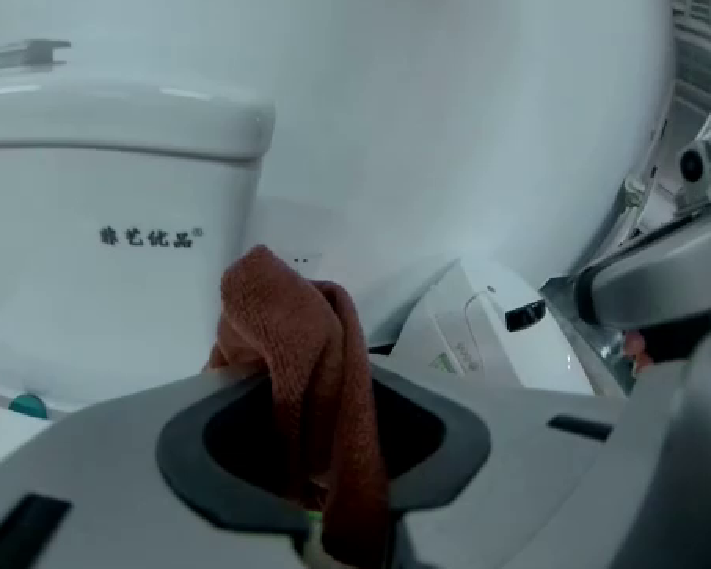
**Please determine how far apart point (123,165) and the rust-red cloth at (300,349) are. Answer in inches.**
About 3.9 in, straight-line.

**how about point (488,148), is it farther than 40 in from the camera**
no

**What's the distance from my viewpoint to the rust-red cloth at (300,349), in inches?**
The rust-red cloth at (300,349) sits about 2.5 in away.

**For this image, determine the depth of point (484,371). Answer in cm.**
Roughly 45.6 cm from the viewpoint.

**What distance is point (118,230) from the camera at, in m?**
Approximately 0.076 m.

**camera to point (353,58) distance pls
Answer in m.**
Estimated at 0.211 m.

